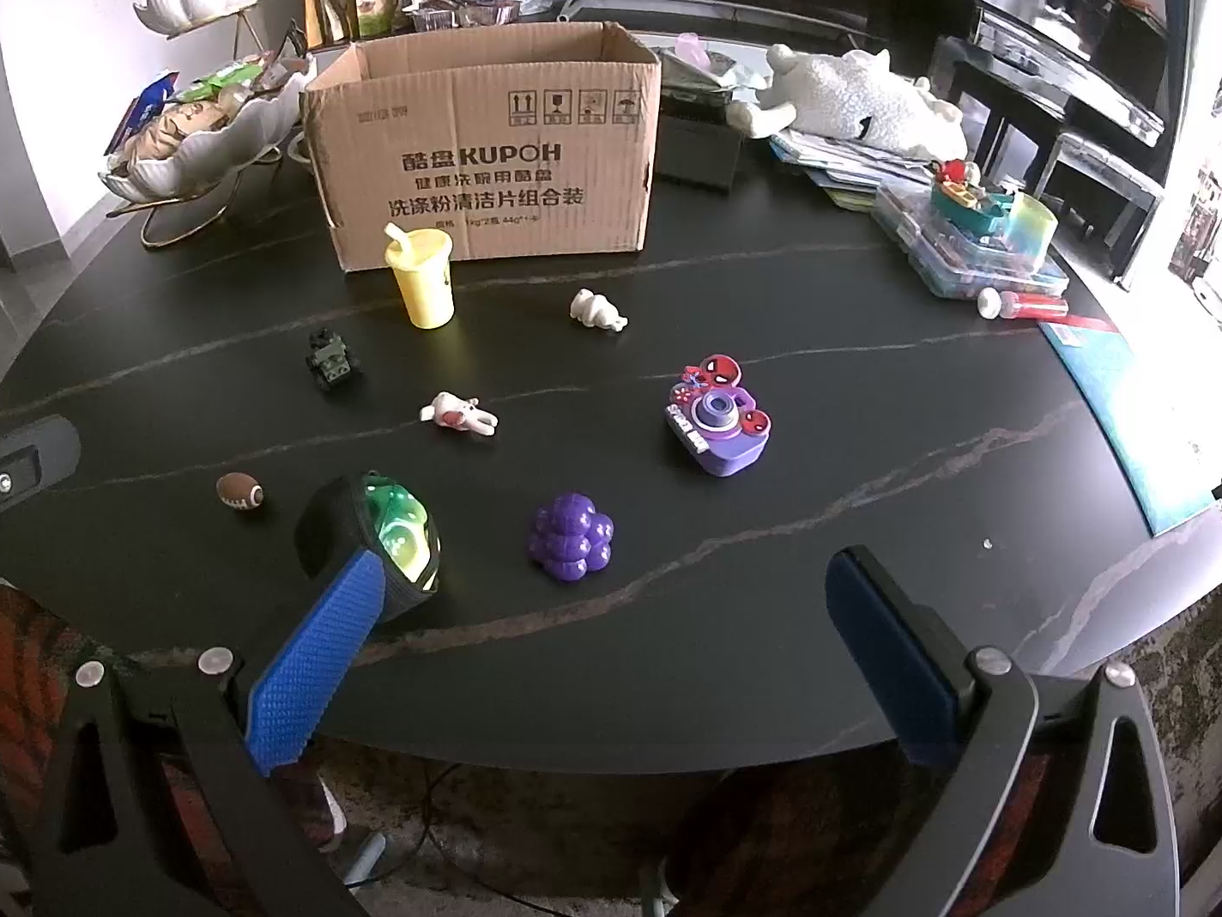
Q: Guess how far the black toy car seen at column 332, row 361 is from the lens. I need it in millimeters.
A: I'd estimate 280 mm.
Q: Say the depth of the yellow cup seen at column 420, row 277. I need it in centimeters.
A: The yellow cup seen at column 420, row 277 sits about 29 cm away.
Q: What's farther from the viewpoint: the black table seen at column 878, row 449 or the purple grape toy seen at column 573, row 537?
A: The farther one is the black table.
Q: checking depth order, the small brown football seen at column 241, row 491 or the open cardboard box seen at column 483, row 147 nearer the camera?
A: It's the small brown football.
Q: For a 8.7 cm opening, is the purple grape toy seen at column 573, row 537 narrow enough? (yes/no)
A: Yes
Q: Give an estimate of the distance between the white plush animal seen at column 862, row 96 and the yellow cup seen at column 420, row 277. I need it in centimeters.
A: Estimated: 51 cm.
